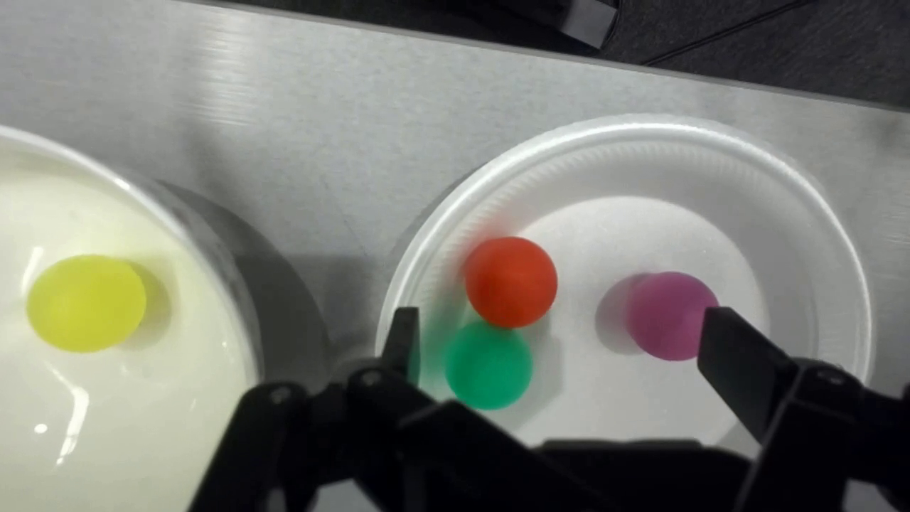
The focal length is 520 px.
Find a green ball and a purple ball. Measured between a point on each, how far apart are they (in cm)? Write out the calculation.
Green ball: pixel (490, 366), depth ≈ 23.4 cm
Purple ball: pixel (670, 314), depth ≈ 23.0 cm
Gap across the image ≈ 8.3 cm
Depth gap = 23.4 - 23.0 = 0.4 cm
Straight-line distance = sqrt(gap across the image^2 + depth gap^2) = sqrt(8.3^2 + 0.4^2) = 8.3 cm
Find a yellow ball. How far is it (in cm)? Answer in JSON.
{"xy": [87, 303], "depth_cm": 21.2}
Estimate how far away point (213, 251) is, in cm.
18.5
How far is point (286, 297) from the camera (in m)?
0.253
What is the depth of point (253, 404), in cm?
10.5
